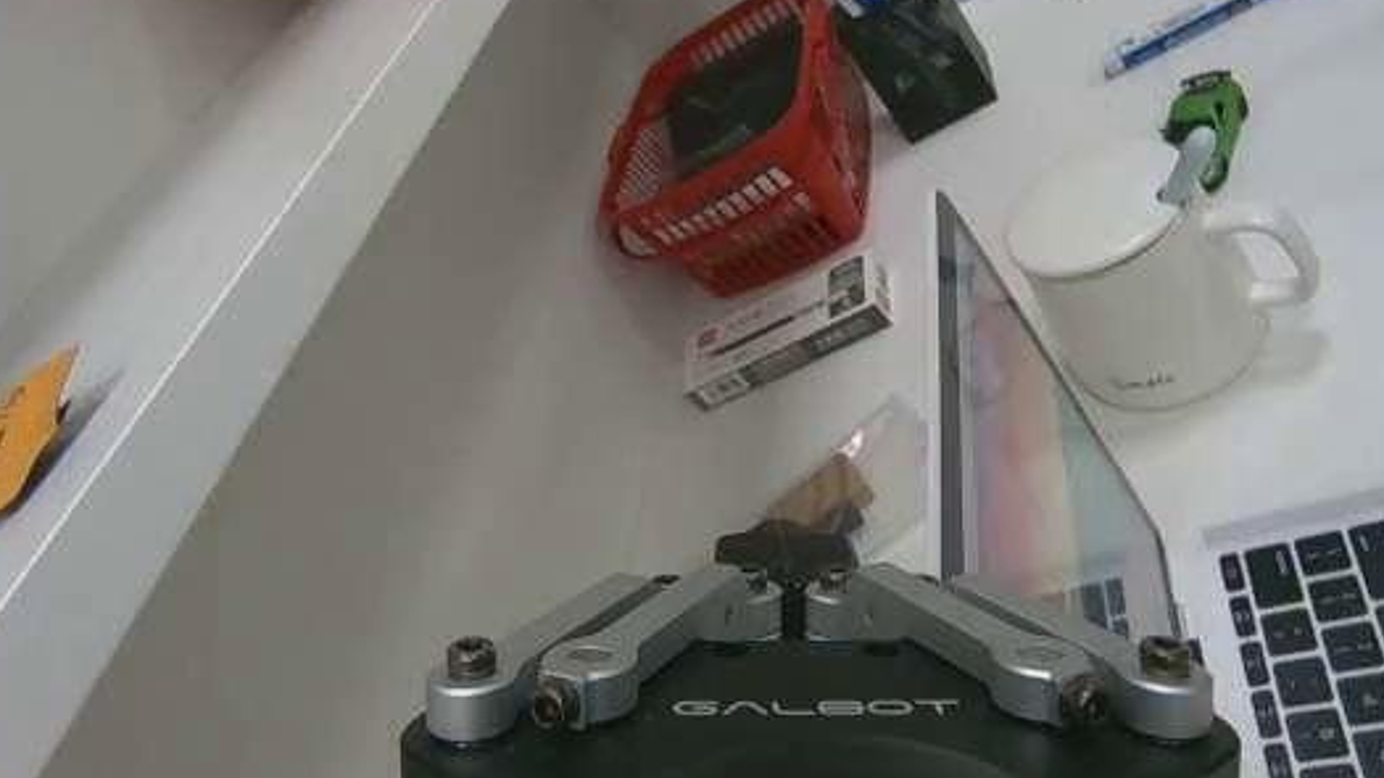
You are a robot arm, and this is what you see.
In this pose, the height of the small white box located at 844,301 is 2.3 centimetres.
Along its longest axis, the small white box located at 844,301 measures 15.1 centimetres.
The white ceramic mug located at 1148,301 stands 9.7 centimetres high.
